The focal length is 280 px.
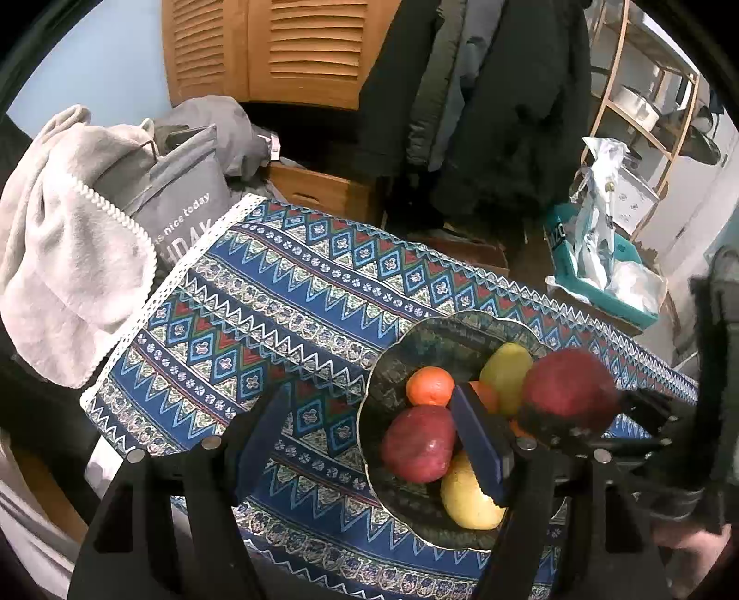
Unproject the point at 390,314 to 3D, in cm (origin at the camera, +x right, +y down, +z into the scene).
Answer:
(2.7, 0.3, 33.5)

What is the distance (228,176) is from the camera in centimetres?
57.2

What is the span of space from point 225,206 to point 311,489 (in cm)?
44.3

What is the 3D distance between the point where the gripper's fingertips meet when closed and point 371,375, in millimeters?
115

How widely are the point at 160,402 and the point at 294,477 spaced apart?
0.533 ft

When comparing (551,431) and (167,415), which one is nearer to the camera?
(551,431)

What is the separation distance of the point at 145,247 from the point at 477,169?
1.745 feet

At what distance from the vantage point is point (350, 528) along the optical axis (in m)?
0.20

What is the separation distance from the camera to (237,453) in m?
0.07

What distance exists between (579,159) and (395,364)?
533 mm

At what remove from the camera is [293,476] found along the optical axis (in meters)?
0.22

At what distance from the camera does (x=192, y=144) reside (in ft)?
0.99

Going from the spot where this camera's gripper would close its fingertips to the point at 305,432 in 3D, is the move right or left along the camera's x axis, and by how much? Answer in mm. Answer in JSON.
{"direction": "left", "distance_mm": 60}

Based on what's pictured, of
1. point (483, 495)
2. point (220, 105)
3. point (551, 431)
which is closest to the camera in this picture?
point (551, 431)

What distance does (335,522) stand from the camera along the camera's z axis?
19.7 cm

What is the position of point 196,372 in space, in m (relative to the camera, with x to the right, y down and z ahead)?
(-0.184, 0.065, 0.260)

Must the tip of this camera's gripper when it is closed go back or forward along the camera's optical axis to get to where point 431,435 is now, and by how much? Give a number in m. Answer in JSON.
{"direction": "forward", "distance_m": 0.074}

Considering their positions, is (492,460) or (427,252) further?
(427,252)

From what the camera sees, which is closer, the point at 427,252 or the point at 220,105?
the point at 427,252

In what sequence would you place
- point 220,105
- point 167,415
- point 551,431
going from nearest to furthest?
point 551,431
point 167,415
point 220,105

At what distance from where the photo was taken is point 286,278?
0.34 metres

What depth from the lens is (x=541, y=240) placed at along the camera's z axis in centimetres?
55.3

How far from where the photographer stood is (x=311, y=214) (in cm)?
37.9

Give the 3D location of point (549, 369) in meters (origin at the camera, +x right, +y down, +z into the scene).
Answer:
(0.114, 0.036, 0.150)

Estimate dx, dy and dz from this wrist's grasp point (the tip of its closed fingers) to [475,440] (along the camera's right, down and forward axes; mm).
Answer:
(38, 11, -43)

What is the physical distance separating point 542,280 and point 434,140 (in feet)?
1.20

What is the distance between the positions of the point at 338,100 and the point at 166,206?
45.4 centimetres
